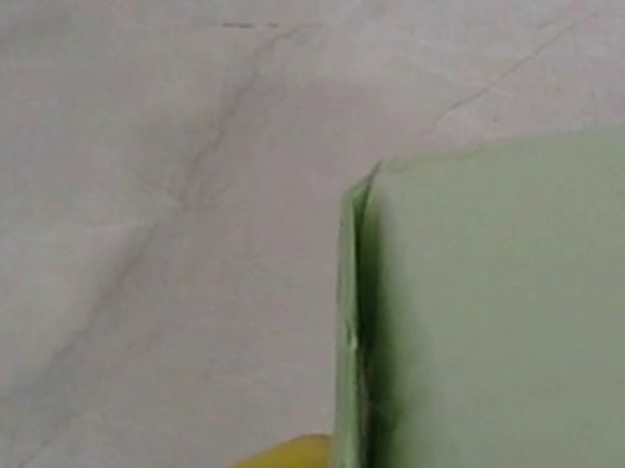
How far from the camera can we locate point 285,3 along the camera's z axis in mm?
291

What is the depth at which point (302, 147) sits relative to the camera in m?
0.260

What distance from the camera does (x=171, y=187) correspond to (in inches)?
10.19

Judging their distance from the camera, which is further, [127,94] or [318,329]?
[127,94]

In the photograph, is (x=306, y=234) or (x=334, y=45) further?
(x=334, y=45)

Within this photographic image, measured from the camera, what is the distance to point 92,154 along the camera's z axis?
0.268 meters

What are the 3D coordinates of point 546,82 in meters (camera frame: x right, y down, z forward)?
(0.069, -0.044, 0.262)

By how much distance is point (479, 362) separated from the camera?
3.13 inches

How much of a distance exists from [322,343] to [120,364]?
1.98 inches

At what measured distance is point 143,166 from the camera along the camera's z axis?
0.264 m

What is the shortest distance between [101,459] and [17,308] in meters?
0.049

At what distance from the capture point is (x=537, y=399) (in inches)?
2.99

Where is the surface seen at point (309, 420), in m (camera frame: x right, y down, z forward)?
(0.000, 0.043, 0.220)

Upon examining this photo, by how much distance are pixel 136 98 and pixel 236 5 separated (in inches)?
1.82

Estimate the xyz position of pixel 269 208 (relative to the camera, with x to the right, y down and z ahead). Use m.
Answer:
(-0.011, -0.007, 0.251)

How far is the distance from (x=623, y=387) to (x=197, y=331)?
168 mm

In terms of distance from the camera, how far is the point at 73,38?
29.3cm

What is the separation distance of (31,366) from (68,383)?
0.037 ft

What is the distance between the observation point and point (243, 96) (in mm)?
273

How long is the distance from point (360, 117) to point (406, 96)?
15 mm
